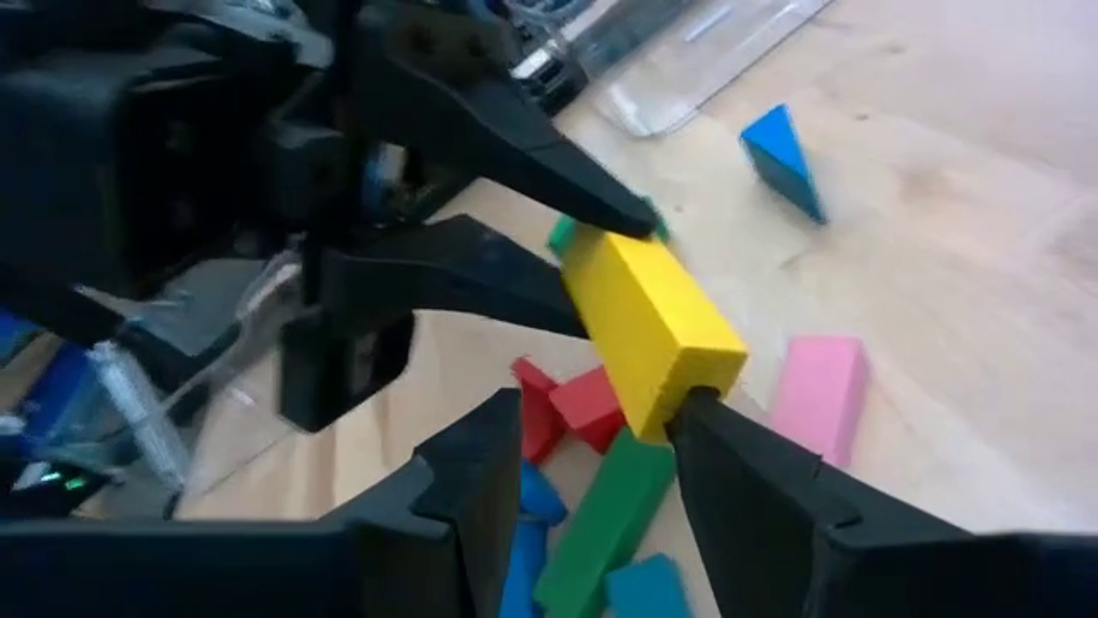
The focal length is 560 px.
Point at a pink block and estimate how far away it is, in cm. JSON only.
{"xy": [826, 375], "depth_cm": 19.5}
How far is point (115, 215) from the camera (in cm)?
10.7
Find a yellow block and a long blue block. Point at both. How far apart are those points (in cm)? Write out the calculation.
Yellow block: pixel (669, 345), depth ≈ 10.1 cm
Long blue block: pixel (539, 498), depth ≈ 22.6 cm
Gap across the image ≈ 7.5 cm
Depth gap = 22.6 − 10.1 = 12.5 cm
Total distance = √(gap across the image² + depth gap²) = √(7.5² + 12.5²) = 14.6 cm
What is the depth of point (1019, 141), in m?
0.221
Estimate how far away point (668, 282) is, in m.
0.119
